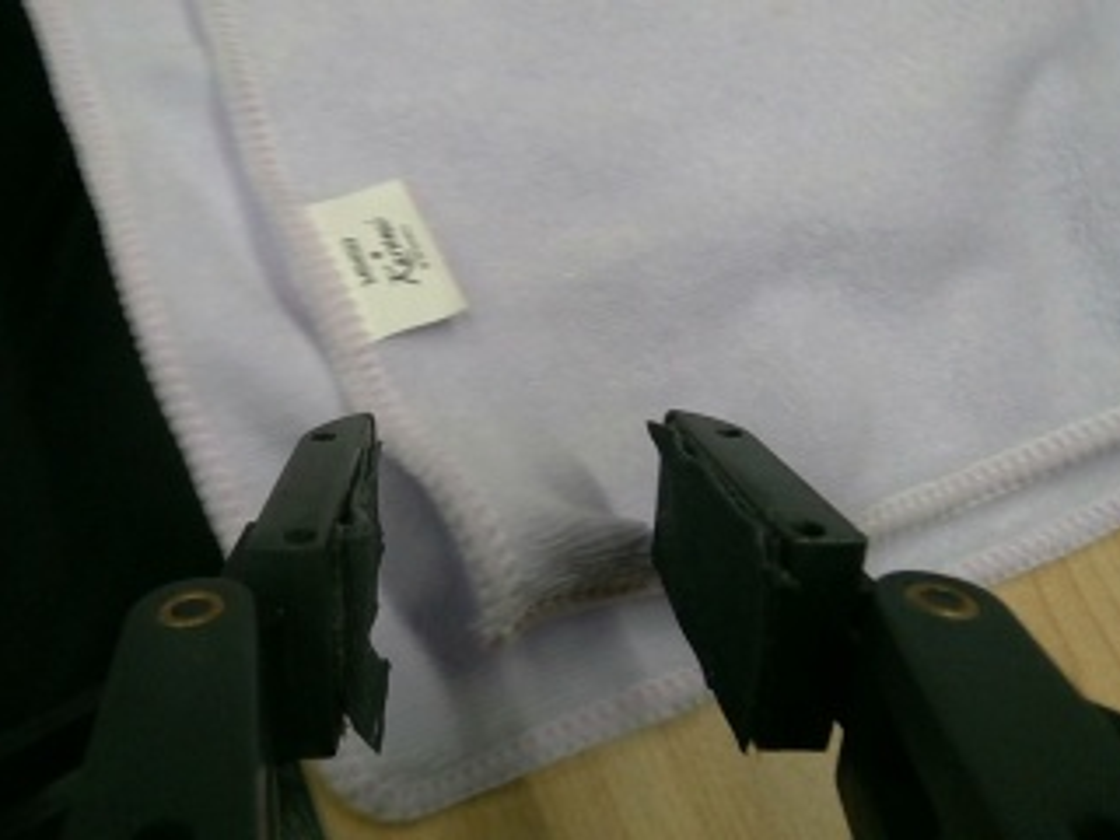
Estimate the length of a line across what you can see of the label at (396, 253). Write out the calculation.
Actual size ~ 2.1 cm
Edge pixels: (343, 279), (431, 237)
Size in pixels = sqrt((431 - 343)**2 + (279 - 237)**2) = 98 px
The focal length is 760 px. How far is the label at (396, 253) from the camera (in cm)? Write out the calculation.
Depth = focal length * actual size / size in pixels = 760 * 2.1 / 98 = 16.3 cm
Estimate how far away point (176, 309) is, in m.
0.154
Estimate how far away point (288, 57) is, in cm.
17.5
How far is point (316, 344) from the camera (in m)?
0.155
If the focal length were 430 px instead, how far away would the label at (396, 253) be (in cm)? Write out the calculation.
Depth = focal length * actual size / size in pixels = 430 * 2.1 / 98 = 9.2 cm
